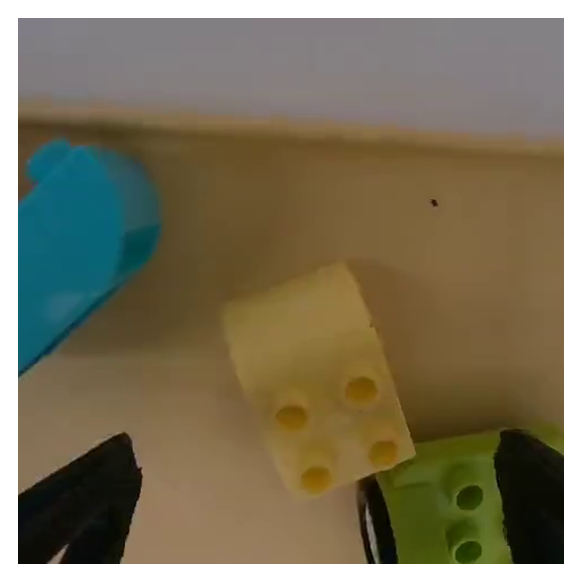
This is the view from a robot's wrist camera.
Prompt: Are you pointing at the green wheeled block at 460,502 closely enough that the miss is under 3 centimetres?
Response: no

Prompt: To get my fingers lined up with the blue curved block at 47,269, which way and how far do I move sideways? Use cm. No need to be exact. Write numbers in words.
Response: left: five centimetres

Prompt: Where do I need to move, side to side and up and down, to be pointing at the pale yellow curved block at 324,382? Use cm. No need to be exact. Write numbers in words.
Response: right: zero centimetres, then up: one centimetre

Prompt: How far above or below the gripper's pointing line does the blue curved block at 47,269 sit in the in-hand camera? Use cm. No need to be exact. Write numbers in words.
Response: up: four centimetres

